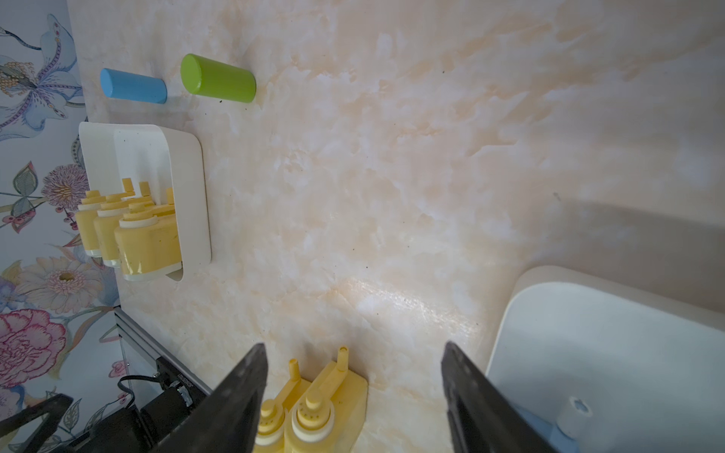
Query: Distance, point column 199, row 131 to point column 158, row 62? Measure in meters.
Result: approx 0.110 m
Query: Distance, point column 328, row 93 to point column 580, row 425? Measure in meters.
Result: approx 0.274 m
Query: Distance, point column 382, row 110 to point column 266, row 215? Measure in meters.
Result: approx 0.167 m
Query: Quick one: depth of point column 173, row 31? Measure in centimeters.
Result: I'd estimate 30.5 cm.
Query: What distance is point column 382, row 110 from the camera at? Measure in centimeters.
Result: Roughly 19.7 cm from the viewpoint.
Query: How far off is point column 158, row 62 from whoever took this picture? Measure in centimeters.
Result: Around 33.1 cm.
